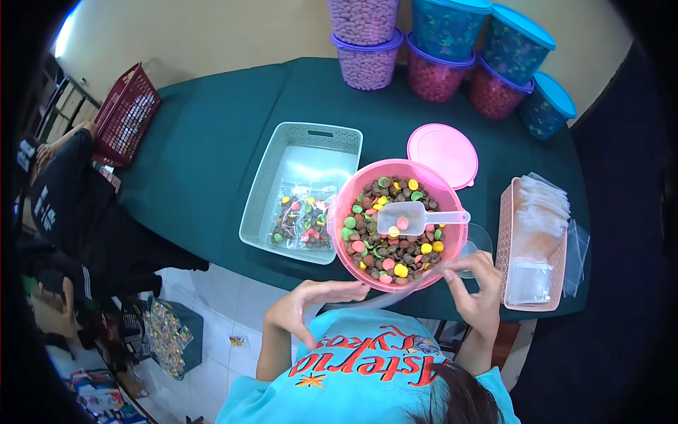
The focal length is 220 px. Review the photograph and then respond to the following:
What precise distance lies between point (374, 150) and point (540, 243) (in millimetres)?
522

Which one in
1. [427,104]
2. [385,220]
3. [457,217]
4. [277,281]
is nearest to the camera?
[457,217]

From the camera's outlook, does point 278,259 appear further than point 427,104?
No

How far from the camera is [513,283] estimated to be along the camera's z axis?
360mm

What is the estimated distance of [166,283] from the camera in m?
1.261

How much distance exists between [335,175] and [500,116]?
22.41 inches

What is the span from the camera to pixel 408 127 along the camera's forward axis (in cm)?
55.5

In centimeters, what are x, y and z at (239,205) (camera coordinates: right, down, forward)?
(-28.9, 0.0, 54.8)

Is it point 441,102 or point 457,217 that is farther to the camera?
point 441,102

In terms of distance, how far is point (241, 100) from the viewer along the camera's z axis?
684 mm

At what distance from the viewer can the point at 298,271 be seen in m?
0.491

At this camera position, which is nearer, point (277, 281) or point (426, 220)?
point (426, 220)

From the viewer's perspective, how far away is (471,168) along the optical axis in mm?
497

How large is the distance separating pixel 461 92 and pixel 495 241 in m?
0.499

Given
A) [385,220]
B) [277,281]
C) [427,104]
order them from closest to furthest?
[385,220]
[277,281]
[427,104]

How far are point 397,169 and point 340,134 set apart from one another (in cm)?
19.4

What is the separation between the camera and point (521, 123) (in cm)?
51.4

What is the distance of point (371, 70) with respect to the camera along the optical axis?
0.532 metres

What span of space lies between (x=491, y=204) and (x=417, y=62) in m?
0.433

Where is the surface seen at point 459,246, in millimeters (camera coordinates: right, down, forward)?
(172, 61, 290)

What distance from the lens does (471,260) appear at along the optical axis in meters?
0.201

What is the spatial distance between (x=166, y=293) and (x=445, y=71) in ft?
7.391

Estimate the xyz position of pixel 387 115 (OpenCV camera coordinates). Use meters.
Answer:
(0.125, -0.259, 0.581)
